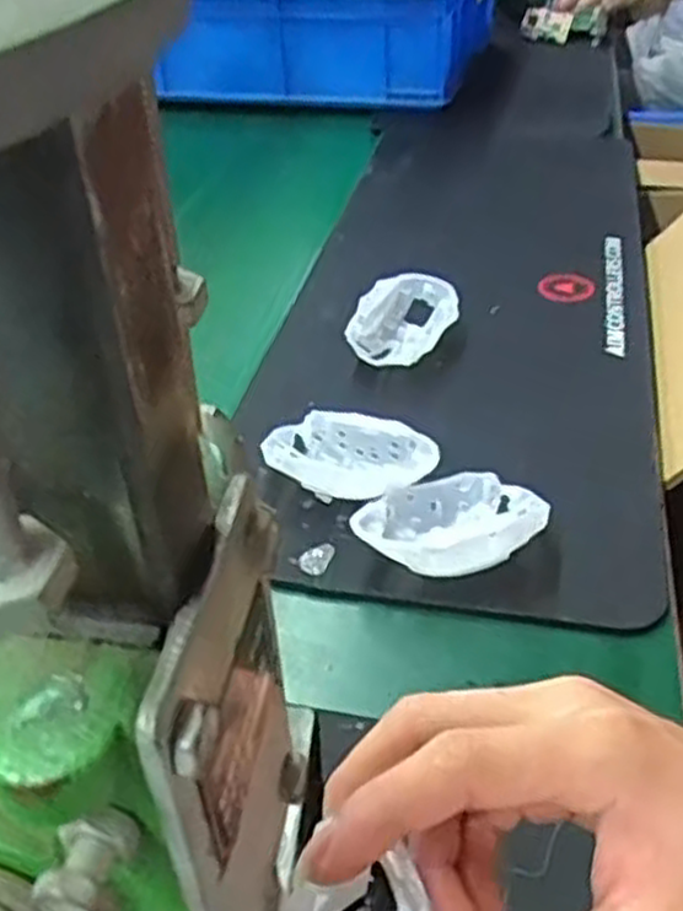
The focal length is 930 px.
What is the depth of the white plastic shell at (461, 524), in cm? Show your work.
Endpoints: (370, 547), (548, 503)
Real size ≈ 10.9 cm
Size in pixels = √((548 − 370)² + (547 − 503)²) = 183 px
Distance from the camera = focal length × real size / size in pixels = 930 × 10.9 / 183 = 55.4 cm
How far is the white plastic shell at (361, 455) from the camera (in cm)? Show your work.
Endpoints: (259, 447), (439, 463)
Real size ≈ 11.9 cm
Size in pixels = √((439 − 259)² + (463 − 447)²) = 181 px
Distance from the camera = focal length × real size / size in pixels = 930 × 11.9 / 181 = 61.1 cm
